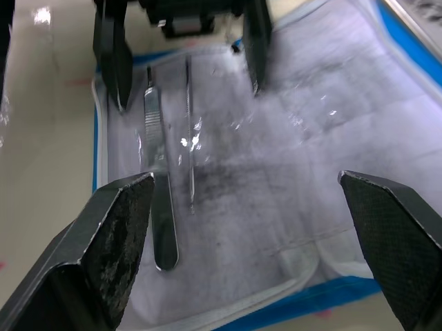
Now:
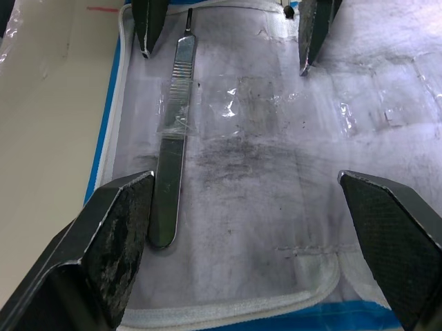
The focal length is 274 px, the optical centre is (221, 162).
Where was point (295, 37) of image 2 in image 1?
[244, 68]
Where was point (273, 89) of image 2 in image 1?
[232, 116]
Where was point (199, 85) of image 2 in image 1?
[170, 126]
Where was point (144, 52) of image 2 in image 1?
[119, 109]
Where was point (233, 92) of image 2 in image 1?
[199, 126]
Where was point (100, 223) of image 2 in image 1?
on the gripper
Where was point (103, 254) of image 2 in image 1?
on the gripper
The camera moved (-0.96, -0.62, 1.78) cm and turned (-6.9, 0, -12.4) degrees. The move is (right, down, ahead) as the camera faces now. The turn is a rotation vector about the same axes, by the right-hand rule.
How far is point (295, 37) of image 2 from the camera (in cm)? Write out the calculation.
Match in image 1: (244, 68)
Lens distortion: small
Without the rotation = (244, 68) rotated by (6.9, 0, 12.4) degrees = (269, 37)
Disparity in x = 269 - 295 = -26 px
Pixels from centre = 269 - 221 = 48 px
Depth = (focal length * move right - pixels from centre * move ahead) / disparity = (274 * (-0.96) - 48 * 1.78) / (-26) = (-263.04 - 85.44) / (-26) = -348.48 / (-26) = 13.4 cm
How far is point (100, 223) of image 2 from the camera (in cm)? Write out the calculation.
Match in image 1: it moves with the camera, so can't triangulate
Estimated depth: about 6.1 cm
